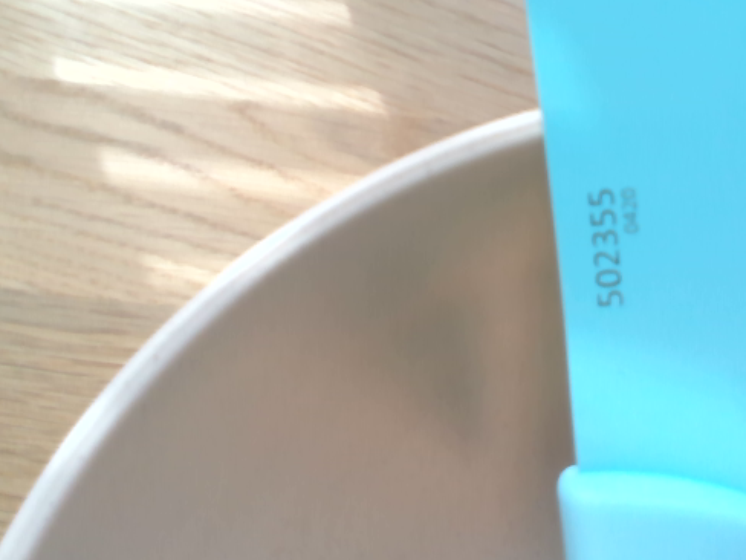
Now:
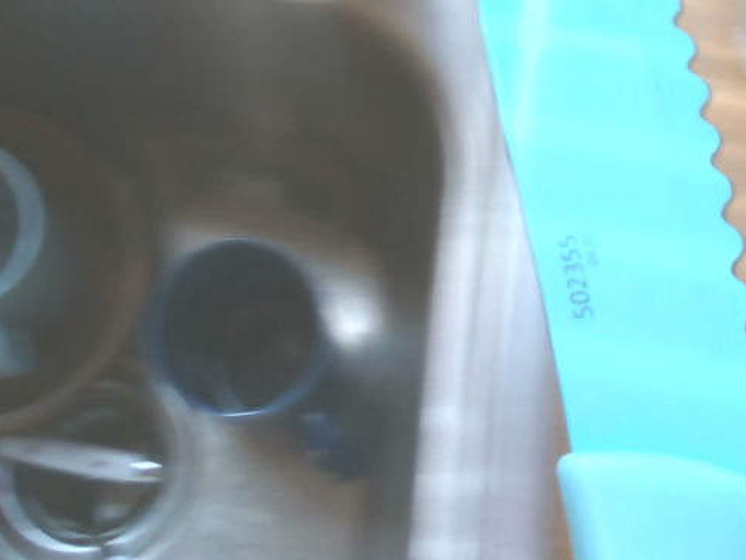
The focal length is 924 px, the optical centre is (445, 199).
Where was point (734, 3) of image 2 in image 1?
out of view
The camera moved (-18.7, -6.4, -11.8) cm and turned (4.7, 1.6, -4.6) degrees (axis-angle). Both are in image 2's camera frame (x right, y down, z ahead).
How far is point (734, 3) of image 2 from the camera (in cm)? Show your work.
Match in image 1: out of view, so can't triangulate
Depth by eye: about 38.3 cm
